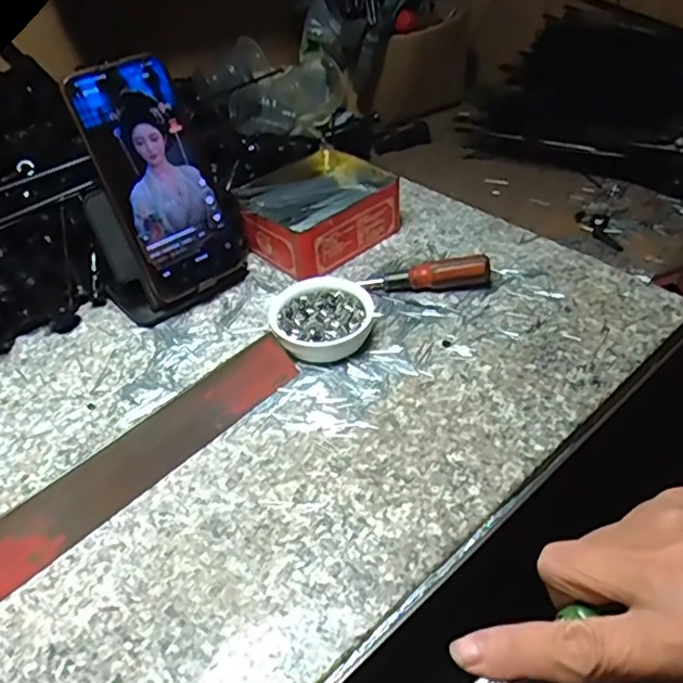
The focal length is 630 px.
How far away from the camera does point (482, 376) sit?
423 millimetres

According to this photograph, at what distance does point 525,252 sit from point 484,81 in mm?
472

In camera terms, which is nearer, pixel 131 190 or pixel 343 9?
pixel 131 190

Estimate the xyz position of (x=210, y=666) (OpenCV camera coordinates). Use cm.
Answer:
(-6.1, 15.2, 29.4)

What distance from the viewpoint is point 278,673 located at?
0.289m

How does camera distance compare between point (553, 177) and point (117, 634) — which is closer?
point (117, 634)

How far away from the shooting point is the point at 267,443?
39.2 cm

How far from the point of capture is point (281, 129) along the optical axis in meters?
0.715

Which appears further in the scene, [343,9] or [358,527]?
[343,9]

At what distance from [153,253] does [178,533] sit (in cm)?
21.8

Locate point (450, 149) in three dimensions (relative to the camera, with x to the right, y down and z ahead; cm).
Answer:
(13.1, -23.1, 75.4)

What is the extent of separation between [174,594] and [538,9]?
2.591ft

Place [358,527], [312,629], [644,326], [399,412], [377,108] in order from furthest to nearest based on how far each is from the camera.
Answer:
[377,108]
[644,326]
[399,412]
[358,527]
[312,629]

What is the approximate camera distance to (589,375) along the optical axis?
41.5cm

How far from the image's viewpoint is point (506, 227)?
0.556 m

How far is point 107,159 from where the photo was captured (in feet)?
1.454

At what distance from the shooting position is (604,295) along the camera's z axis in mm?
476

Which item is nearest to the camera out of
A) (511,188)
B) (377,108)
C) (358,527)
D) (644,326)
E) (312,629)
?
(312,629)

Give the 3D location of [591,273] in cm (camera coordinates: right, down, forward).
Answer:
(19.9, -5.4, 50.0)

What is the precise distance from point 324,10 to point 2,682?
716 mm

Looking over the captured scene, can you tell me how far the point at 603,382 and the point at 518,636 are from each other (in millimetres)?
236

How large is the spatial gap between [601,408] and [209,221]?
0.315m

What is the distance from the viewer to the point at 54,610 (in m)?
0.321
